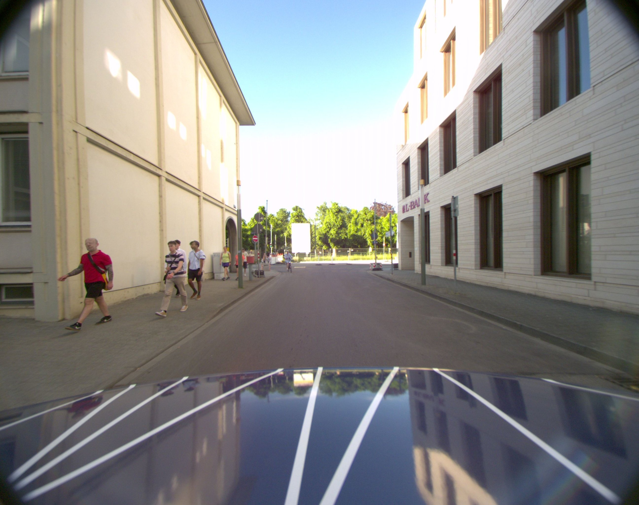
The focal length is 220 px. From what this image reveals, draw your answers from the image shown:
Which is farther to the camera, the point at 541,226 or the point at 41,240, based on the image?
the point at 541,226

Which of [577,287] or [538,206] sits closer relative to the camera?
[577,287]

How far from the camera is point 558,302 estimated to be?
5.93 metres

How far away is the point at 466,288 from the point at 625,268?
4.76 metres

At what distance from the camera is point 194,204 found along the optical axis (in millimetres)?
10232

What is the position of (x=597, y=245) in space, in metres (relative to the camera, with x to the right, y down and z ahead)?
(6.24, -0.22, 5.07)

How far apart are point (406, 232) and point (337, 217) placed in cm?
2578

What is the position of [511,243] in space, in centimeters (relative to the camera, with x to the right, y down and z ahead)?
(622, -36, 733)

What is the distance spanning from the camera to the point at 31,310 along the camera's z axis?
4.85 m

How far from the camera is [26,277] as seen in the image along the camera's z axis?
4.77 m

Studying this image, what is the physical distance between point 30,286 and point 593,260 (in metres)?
12.2

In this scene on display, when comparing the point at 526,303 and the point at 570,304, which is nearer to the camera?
the point at 570,304

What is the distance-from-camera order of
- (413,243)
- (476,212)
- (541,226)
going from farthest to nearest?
(413,243) → (476,212) → (541,226)

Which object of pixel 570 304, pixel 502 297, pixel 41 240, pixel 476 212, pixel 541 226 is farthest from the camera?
pixel 476 212

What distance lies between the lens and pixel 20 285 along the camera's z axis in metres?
4.61

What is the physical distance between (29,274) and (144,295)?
257cm

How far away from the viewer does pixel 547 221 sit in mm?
6446

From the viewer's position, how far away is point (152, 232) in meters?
7.56

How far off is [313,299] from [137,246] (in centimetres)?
581

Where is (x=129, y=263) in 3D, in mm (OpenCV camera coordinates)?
(-5607, 265, 6567)

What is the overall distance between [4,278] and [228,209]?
10.0 meters

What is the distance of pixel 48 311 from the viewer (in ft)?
15.2

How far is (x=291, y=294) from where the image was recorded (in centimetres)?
904
